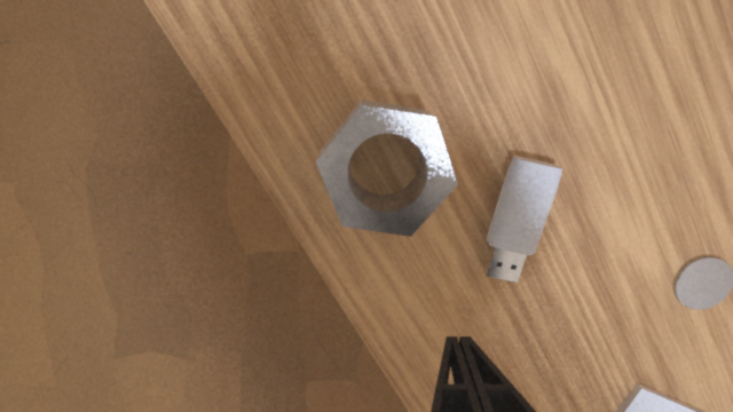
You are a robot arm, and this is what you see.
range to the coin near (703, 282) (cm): 18.2
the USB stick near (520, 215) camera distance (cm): 16.5
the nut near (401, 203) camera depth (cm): 15.8
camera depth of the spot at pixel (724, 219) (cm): 17.7
